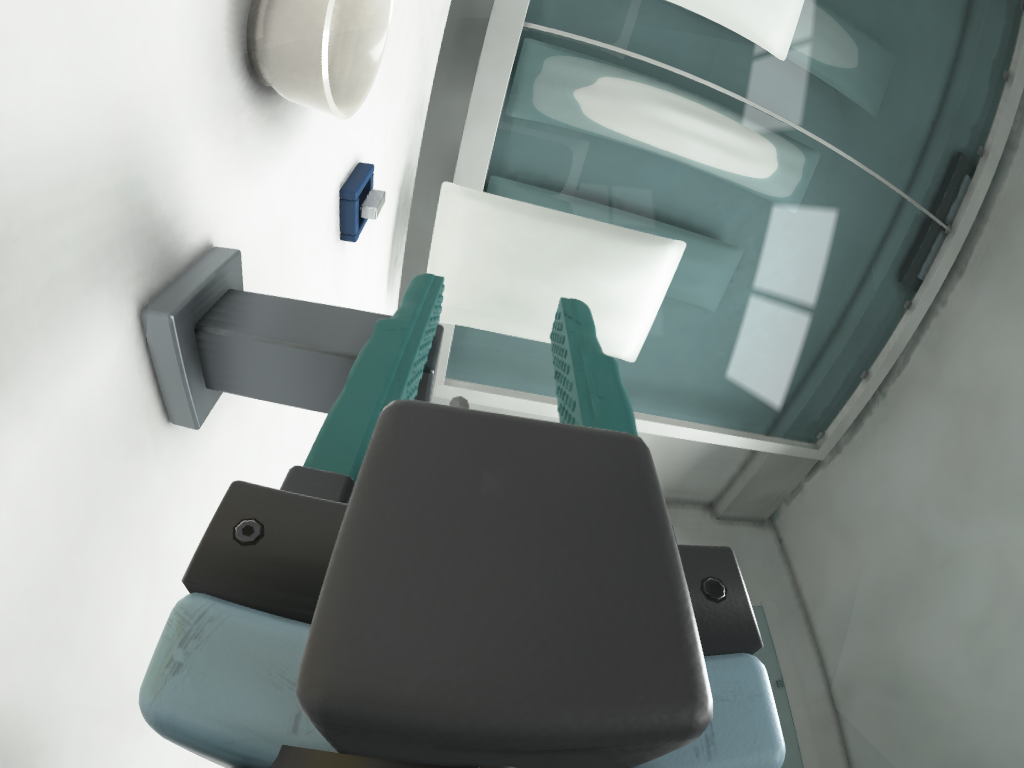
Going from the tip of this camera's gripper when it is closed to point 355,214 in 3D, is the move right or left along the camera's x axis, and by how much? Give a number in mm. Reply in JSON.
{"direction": "left", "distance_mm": 118}

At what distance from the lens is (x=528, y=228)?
1.888ft

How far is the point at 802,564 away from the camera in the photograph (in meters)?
1.678

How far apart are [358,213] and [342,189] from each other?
0.026 meters

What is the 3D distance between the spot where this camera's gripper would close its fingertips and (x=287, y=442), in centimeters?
23.2

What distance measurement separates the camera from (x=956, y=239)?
0.953 m

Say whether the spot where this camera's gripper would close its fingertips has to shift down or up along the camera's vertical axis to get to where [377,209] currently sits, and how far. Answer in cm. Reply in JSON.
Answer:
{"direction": "up", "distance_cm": 11.1}

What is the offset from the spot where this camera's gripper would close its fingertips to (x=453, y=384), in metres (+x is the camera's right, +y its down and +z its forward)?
(-0.162, 0.029, 1.159)

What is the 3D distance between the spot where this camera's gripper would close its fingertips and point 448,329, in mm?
1050

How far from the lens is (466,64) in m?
0.925

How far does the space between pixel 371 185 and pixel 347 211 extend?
0.044 metres

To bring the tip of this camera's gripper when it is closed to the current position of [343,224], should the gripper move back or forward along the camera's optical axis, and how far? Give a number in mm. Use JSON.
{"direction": "forward", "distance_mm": 176}

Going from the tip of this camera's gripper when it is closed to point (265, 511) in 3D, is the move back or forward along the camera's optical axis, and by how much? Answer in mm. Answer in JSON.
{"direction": "back", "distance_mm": 108}

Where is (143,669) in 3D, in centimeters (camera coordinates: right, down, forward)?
(-15.1, 11.7, 12.3)

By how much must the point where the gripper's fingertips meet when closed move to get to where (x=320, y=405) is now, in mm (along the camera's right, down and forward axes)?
(-65, 36, -6)

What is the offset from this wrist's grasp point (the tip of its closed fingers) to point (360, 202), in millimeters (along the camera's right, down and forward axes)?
(-127, -130, 205)

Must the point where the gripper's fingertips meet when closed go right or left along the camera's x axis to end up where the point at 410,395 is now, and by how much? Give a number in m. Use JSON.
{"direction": "left", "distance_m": 0.021}

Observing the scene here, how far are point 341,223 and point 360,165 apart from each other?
53mm

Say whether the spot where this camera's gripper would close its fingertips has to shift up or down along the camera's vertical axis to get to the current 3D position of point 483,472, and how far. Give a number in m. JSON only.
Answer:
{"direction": "down", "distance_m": 0.036}

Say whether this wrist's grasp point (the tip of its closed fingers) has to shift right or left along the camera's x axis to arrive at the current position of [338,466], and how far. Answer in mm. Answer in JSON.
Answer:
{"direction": "left", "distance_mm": 27}
